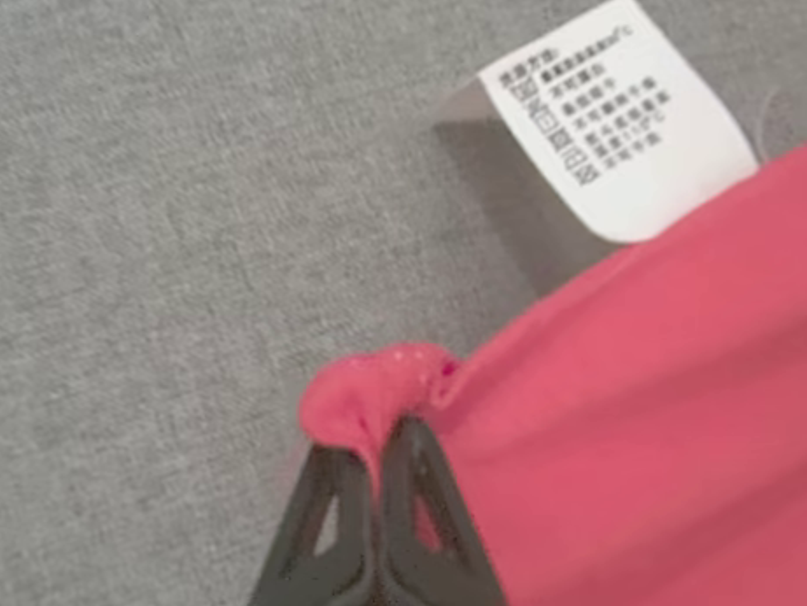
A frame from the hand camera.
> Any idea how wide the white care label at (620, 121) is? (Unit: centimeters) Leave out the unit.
3
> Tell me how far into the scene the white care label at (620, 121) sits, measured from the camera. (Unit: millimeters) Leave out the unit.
124
